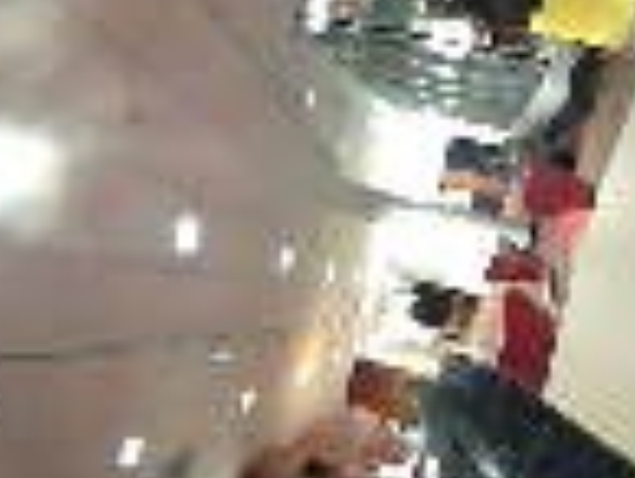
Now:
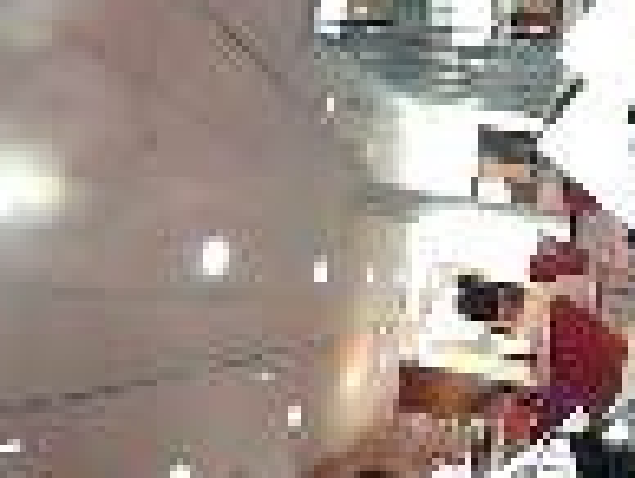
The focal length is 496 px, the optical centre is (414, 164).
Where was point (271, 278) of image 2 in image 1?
[239, 263]
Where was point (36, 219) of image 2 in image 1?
[22, 180]
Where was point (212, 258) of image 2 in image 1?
[185, 238]
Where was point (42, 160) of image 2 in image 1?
[34, 123]
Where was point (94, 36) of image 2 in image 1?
[95, 6]
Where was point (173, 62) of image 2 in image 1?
[167, 43]
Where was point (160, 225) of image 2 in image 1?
[139, 200]
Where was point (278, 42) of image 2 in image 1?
[267, 33]
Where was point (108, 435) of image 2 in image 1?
[69, 400]
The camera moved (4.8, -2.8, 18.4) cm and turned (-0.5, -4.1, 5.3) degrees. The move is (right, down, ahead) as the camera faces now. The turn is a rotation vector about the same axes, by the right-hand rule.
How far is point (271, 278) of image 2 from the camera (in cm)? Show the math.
In image 1: (239, 263)
Lens distortion: too large to triangulate
Depth by eye ≈ 408.3 cm
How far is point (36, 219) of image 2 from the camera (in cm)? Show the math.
In image 1: (22, 180)
Lens distortion: too large to triangulate
Depth by eye ≈ 194.6 cm
